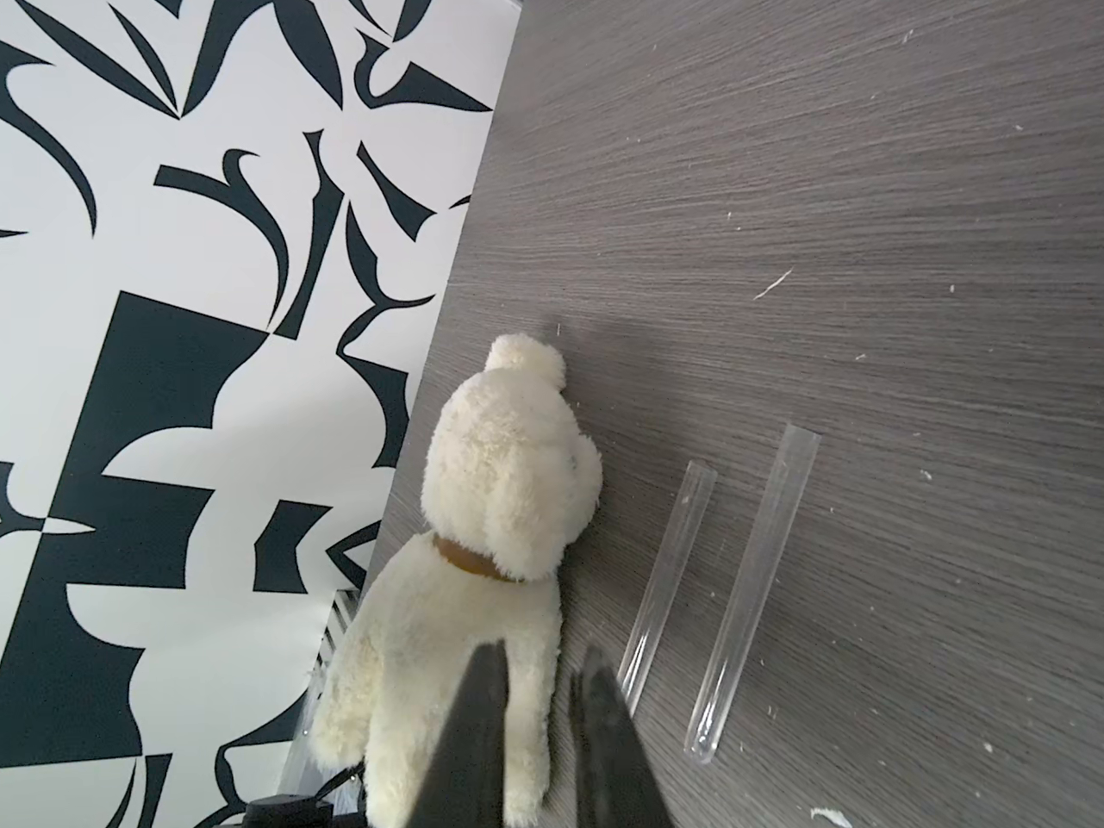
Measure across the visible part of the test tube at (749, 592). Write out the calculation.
True size: about 15.3 cm
Endpoints: (694, 758), (804, 429)
Size in the image = sqrt((804 - 694)^2 + (758 - 429)^2) = 347 px
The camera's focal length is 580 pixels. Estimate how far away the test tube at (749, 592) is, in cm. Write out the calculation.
Distance from the camera = focal length * true size / size in the image = 580 * 15.3 / 347 = 25.6 cm
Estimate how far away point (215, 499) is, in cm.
60.0
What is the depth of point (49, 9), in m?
0.493
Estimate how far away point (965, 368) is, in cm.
22.2
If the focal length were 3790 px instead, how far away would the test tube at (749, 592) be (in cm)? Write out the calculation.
Distance from the camera = focal length * true size / size in the image = 3790 * 15.3 / 347 = 167.1 cm
